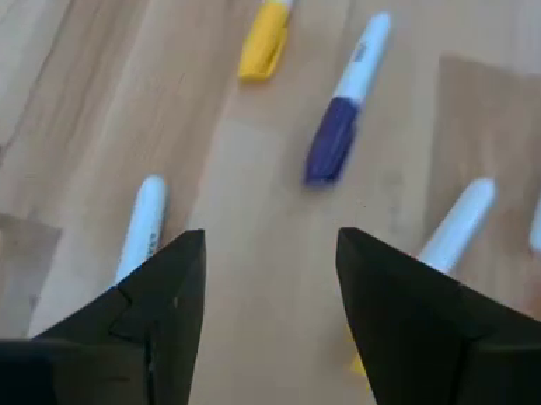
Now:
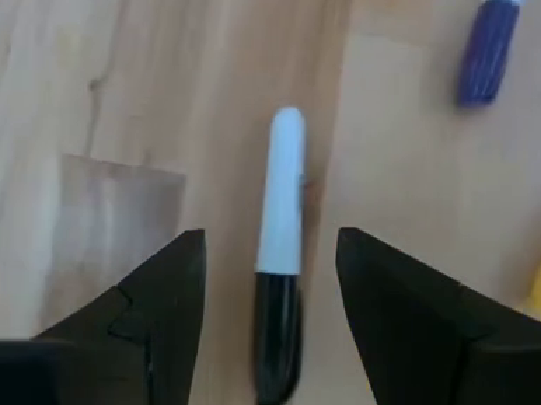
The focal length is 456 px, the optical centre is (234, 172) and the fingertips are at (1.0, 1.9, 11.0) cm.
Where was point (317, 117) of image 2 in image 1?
[181, 186]
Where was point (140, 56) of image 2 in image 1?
[42, 127]
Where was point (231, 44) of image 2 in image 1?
[119, 121]
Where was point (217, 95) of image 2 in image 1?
[100, 163]
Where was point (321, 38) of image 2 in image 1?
[195, 121]
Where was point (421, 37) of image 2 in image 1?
[280, 125]
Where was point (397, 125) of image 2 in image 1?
[251, 199]
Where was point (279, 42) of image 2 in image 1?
[159, 122]
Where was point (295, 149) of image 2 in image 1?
[152, 211]
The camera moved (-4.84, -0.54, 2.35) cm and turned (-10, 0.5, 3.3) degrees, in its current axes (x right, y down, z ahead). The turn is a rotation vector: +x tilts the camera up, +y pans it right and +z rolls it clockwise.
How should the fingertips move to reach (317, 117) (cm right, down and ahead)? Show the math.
Same point in image 1: (181, 186)
Lens distortion: small
Corrected for the turn = (181, 186) rotated by (10, -0.5, -3.3) degrees = (175, 109)
Parallax in x = 175 - 317 = -142 px
Pixels from centre = 175 - 234 = -59 px
Depth = (focal length * move right - pixels from centre * move ahead) / parallax = (456 * (-4.84) - (-59) * 2.35) / (-142) = (-2207.04 - (-138.65)) / (-142) = -2068.39 / (-142) = 14.6 cm
Right of the camera = (x - centre x) * depth / focal length = (317 - 234) * 14.6 / 456 = 2.7 cm
Down from the camera = (y - centre y) * depth / focal length = (117 - 172) * 14.6 / 456 = -1.8 cm
Offset = (right, down, depth) - fingertips = (2.7, -1.8, 14.6) - (1.0, 1.9, 11.0) = (1.7, -3.7, 3.6) cm
Between the fingers? no
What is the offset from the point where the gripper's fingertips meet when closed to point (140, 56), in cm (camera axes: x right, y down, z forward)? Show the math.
Same point in image 1: (42, 127)
Lens distortion: small
Corrected for the turn = (42, 127) rotated by (10, -0.5, -3.3) degrees = (27, 56)
Parallax in x = 27 - 140 = -113 px
Pixels from centre = 27 - 234 = -207 px
Depth = (focal length * move right - pixels from centre * move ahead) / parallax = (456 * (-4.84) - (-207) * 2.35) / (-113) = (-2207.04 - (-486.45)) / (-113) = -1720.59 / (-113) = 15.2 cm
Right of the camera = (x - centre x) * depth / focal length = (140 - 234) * 15.2 / 456 = -3.1 cm
Down from the camera = (y - centre y) * depth / focal length = (56 - 172) * 15.2 / 456 = -3.9 cm
Offset = (right, down, depth) - fingertips = (-3.1, -3.9, 15.2) - (1.0, 1.9, 11.0) = (-4.1, -5.8, 4.2) cm
Between the fingers? no
